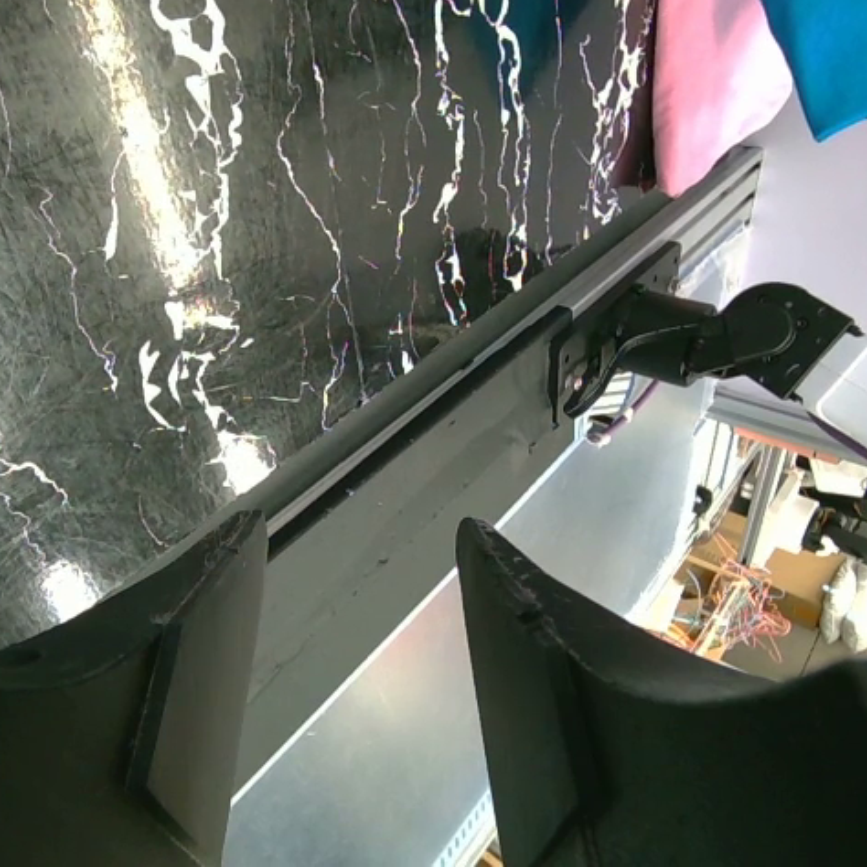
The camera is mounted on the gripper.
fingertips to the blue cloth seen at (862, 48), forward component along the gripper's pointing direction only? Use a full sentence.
Along the gripper's pointing direction, the blue cloth seen at (862, 48) lies ahead of the fingertips by 0.337 m.

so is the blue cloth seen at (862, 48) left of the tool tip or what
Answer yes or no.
no

